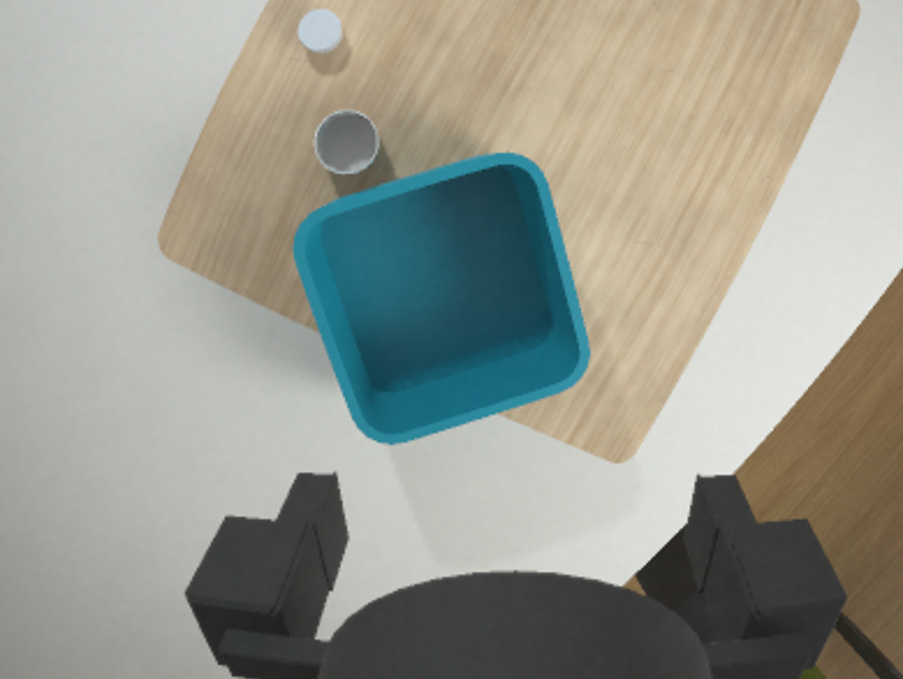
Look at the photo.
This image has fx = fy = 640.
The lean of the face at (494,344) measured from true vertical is 90°.
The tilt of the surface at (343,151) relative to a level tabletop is 1°.
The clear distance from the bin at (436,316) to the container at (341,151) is 1.1cm.
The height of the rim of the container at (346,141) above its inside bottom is 2.1cm.
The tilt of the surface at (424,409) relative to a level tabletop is 90°.
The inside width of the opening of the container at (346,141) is 3.4cm.
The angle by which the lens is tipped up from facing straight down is 16°.
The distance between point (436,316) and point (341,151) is 11.6cm.
